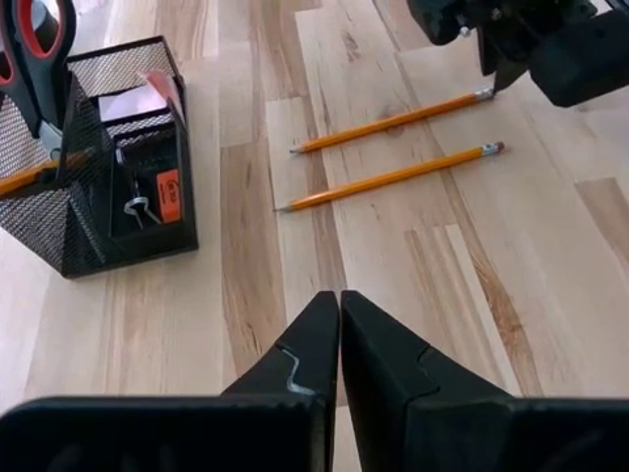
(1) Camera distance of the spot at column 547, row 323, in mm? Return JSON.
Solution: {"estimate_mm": 271}
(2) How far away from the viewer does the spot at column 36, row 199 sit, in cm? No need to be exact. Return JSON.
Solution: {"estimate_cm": 25}
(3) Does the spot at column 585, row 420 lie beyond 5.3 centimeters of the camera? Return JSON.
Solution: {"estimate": false}
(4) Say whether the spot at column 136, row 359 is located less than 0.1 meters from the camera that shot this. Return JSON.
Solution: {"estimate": false}
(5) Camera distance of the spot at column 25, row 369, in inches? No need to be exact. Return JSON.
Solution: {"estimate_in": 11}
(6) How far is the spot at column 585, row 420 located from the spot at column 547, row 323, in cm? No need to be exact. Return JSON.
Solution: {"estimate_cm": 27}
